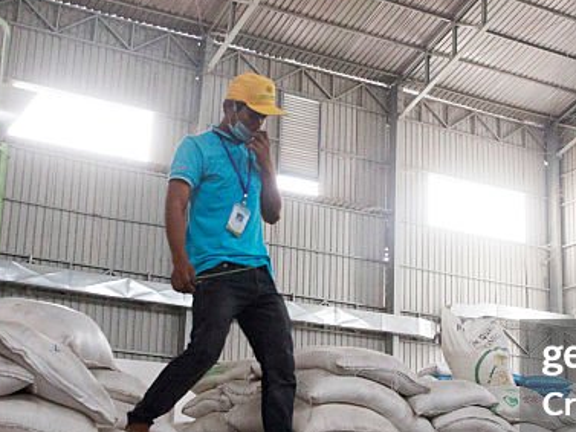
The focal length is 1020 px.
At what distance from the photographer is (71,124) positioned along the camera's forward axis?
17.0m

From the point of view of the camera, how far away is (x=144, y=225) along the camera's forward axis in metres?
17.2

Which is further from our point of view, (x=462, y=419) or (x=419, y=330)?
(x=419, y=330)

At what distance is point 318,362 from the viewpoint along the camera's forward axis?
4772mm

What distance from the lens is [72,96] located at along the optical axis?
17168 millimetres

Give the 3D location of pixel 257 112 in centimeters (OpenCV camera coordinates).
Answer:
(-13, -47, 464)

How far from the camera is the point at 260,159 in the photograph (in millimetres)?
4693

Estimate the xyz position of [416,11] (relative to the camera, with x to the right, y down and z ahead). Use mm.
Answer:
(2335, -3707, 18273)

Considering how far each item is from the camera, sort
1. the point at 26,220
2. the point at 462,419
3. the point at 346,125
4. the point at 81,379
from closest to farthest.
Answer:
the point at 81,379
the point at 462,419
the point at 26,220
the point at 346,125

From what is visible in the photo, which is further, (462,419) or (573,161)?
(573,161)

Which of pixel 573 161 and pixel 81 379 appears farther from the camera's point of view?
pixel 573 161

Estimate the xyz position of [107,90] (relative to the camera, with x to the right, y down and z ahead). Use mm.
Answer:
(-3004, -2109, 17392)

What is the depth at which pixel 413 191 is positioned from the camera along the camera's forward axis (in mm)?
19739

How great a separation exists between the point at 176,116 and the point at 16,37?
9.54ft

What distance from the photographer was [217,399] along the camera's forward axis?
17.5ft

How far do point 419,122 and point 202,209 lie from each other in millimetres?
16014

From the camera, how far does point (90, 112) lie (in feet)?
56.7

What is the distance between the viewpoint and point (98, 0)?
17467 millimetres

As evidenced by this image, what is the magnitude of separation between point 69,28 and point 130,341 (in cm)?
533

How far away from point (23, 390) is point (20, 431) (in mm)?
207

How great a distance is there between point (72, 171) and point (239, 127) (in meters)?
12.5

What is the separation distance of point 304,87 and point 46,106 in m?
4.81

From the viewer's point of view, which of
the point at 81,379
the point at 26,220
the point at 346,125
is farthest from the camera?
the point at 346,125
